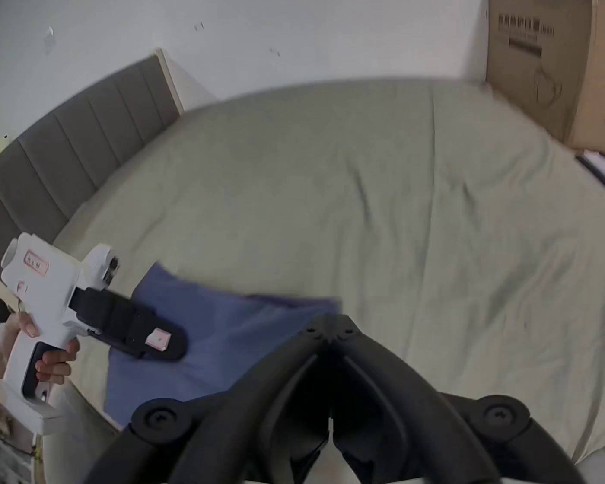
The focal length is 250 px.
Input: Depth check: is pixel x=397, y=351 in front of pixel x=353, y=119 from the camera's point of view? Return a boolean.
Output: true
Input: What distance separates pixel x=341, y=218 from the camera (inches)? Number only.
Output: 13.6
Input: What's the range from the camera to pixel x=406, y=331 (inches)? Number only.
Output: 8.9
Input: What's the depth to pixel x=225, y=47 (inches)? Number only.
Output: 33.3
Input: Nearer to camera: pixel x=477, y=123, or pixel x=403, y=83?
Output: pixel x=477, y=123
